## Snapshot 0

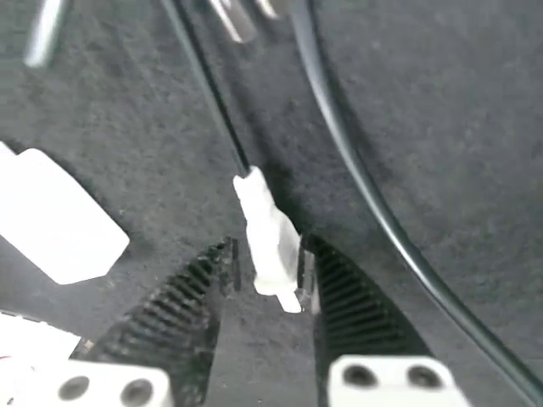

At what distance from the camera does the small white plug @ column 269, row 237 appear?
11.8 centimeters
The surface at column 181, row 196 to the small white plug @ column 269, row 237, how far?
3.7 centimeters
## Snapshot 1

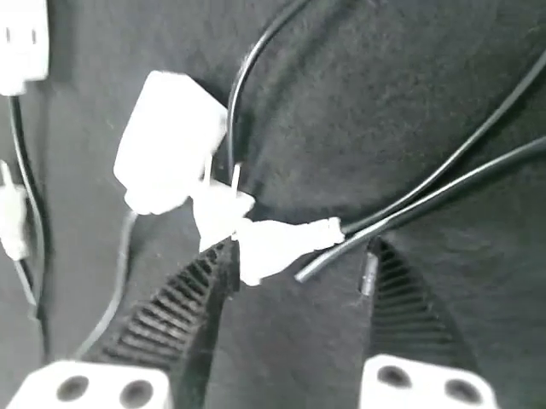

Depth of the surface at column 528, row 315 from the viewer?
12.1 centimeters
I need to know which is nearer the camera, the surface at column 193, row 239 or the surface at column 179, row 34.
The surface at column 179, row 34
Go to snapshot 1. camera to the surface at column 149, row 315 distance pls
9.3 centimeters
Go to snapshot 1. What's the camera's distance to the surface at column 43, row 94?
20.1 centimeters
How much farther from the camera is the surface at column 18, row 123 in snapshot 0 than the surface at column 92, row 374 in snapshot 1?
5.3 centimeters
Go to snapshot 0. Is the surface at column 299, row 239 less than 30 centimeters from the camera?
Yep
